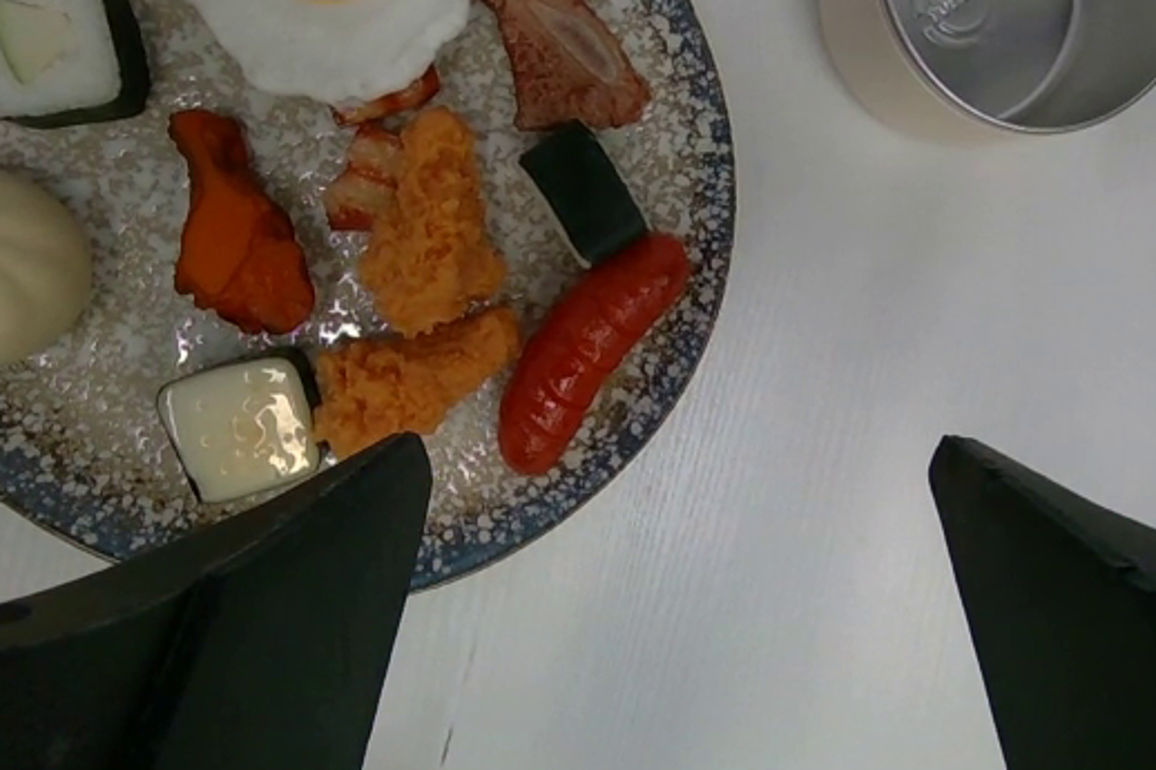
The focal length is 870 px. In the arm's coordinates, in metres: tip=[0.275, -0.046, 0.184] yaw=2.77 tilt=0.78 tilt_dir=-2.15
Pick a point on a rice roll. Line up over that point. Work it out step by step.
Rice roll: at (61, 43)
Where the gripper would land: (603, 361)
Gap right in the image ≈ -0.156 m
Gap up in the image ≈ 0.094 m
Image right, in the arm's axes = (cos(yaw), sin(yaw)) = (cos(2.77), sin(2.77)) = (-0.932, 0.363)
Image up, in the arm's axes = (-sin(yaw), cos(yaw)) = (-0.363, -0.932)
Move = gap right * image right + gap up * image up = -0.156 * (-0.932, 0.363) + 0.094 * (-0.363, -0.932) = (0.111, -0.144) m
New position = tip + move = (0.275, -0.046) + (0.111, -0.144) = (0.386, -0.190) m
Distance to move = sqrt(0.111^2 + (-0.144)^2) = 0.182 m
Already lined up (within 0.02 m)? 0.182 >= 0.02, so no
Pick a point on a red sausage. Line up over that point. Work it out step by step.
Red sausage: at (628, 293)
Where the gripper would land: (603, 361)
Gap right in the image ≈ 0.007 m
Gap up in the image ≈ 0.022 m
Image right, in the arm's axes = (cos(yaw), sin(yaw)) = (cos(2.77), sin(2.77)) = (-0.932, 0.363)
Image up, in the arm's axes = (-sin(yaw), cos(yaw)) = (-0.363, -0.932)
Move = gap right * image right + gap up * image up = 0.007 * (-0.932, 0.363) + 0.022 * (-0.363, -0.932) = (-0.015, -0.018) m
New position = tip + move = (0.275, -0.046) + (-0.015, -0.018) = (0.260, -0.064) m
Distance to move = sqrt((-0.015)^2 + (-0.018)^2) = 0.023 m
Already lined up (within 0.02 m)? 0.023 >= 0.02, so no
